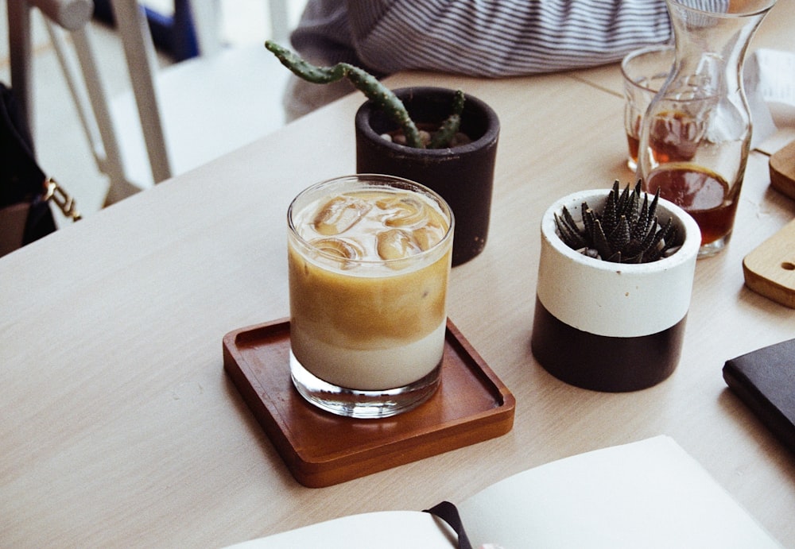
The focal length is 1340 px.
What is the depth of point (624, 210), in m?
0.738
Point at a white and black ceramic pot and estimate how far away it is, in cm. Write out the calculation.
Location: (612, 307)
Opposite edges: (585, 388), (660, 200)
Apparent span = sqrt((660 - 585)**2 + (388 - 200)**2) = 202 px
Real span ~ 10.9 cm
Depth = focal length * real span / apparent span = 1340 * 10.9 / 202 = 72.3 cm
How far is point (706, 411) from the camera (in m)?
0.734
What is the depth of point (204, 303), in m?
0.807
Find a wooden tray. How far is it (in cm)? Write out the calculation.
Location: (364, 438)
Opposite edges: (245, 400), (512, 422)
Apparent span = sqrt((512 - 245)**2 + (422 - 400)**2) = 268 px
Real span ~ 14.3 cm
Depth = focal length * real span / apparent span = 1340 * 14.3 / 268 = 71.5 cm
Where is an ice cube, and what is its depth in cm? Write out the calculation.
Location: (339, 214)
Opposite edges: (315, 226), (368, 202)
Apparent span = sqrt((368 - 315)**2 + (226 - 202)**2) = 58 px
Real span ~ 3.1 cm
Depth = focal length * real span / apparent span = 1340 * 3.1 / 58 = 71.6 cm
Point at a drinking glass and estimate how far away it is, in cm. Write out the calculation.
Location: (369, 293)
Opposite edges: (364, 417), (371, 176)
Apparent span = sqrt((371 - 364)**2 + (417 - 176)**2) = 241 px
Real span ~ 12.5 cm
Depth = focal length * real span / apparent span = 1340 * 12.5 / 241 = 69.5 cm
